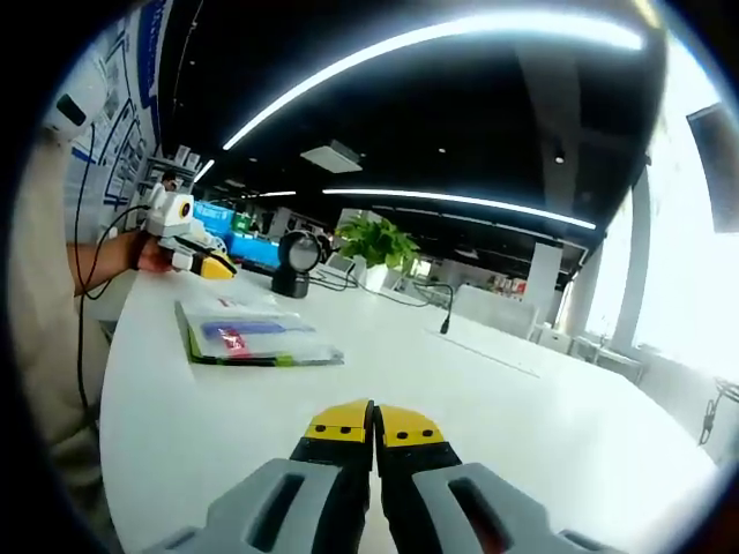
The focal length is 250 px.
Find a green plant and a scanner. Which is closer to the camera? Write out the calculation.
Green plant: pixel (375, 242), depth ≈ 98.4 cm
Scanner: pixel (296, 261), depth ≈ 47.3 cm
Comparison: 47.3 < 98.4
Closer: scanner
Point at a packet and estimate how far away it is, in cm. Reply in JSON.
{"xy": [248, 332], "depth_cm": 20.4}
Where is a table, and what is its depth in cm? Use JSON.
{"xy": [554, 427], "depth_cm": 19.2}
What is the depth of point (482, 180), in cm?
337.6
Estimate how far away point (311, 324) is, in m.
0.35
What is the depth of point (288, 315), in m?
0.30
